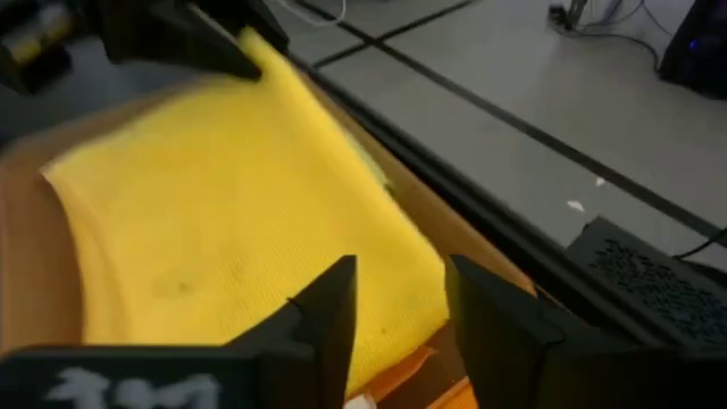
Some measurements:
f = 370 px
(1) What distance is the towel at (227, 227) from the camera at? (Unit: millimetres)
Solution: Roughly 197mm from the viewpoint.
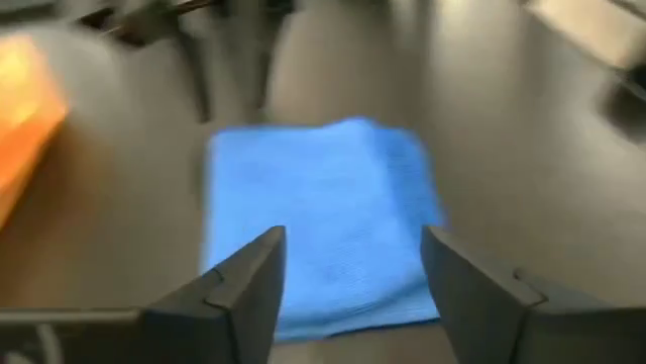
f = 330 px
(2) What distance is the blue towel at (322, 218) from the camera at? (Unit: millimetres)
Solution: Roughly 224mm from the viewpoint.
